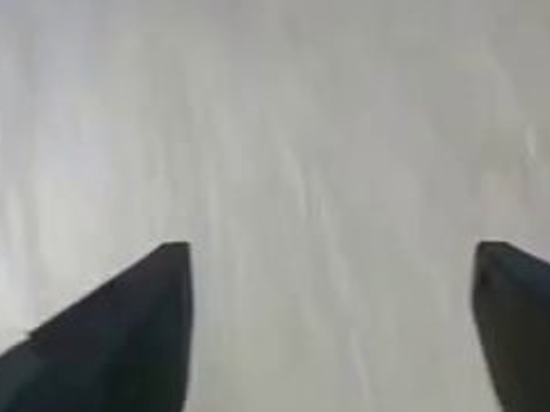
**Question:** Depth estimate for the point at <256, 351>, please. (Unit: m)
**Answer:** 0.257 metres.

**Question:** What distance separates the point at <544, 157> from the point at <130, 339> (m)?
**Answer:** 0.267 metres.

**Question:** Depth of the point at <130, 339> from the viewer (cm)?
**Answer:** 7.6 centimetres.

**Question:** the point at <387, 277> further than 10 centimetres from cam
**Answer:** Yes.

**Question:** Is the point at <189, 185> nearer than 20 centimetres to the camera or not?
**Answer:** No.

